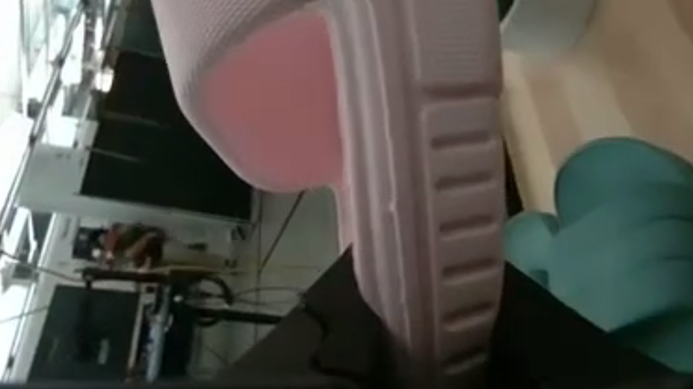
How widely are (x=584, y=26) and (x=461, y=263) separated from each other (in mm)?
508

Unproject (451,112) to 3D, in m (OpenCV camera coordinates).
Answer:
(0.012, -0.010, 0.070)

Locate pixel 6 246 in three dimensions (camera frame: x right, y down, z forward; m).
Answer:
(-2.272, 0.343, 4.079)

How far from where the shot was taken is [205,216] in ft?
14.400

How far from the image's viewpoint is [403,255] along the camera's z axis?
71 millimetres

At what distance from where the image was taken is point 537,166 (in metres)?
0.560

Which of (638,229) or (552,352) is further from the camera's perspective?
(638,229)

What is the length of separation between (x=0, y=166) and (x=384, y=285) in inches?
183.55

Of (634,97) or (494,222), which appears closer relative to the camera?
(494,222)

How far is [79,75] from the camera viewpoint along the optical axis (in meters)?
4.206

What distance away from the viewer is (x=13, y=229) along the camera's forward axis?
4.103 metres

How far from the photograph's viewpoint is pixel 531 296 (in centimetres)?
7.8

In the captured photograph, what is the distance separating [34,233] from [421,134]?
4.590 meters

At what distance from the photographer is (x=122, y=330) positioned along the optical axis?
9.822 ft

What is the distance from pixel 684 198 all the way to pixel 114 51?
177.31 inches

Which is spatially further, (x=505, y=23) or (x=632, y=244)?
(x=505, y=23)

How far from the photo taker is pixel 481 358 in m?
0.075

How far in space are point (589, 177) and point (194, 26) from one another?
35.3 cm

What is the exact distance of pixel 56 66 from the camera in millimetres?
4163

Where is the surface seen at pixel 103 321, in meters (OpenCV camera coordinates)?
(-1.177, 0.609, 2.983)

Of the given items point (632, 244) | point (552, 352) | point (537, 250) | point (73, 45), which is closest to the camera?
point (552, 352)

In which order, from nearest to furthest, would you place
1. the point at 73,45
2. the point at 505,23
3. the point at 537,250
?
the point at 537,250 → the point at 505,23 → the point at 73,45

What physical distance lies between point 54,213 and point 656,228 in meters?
4.426
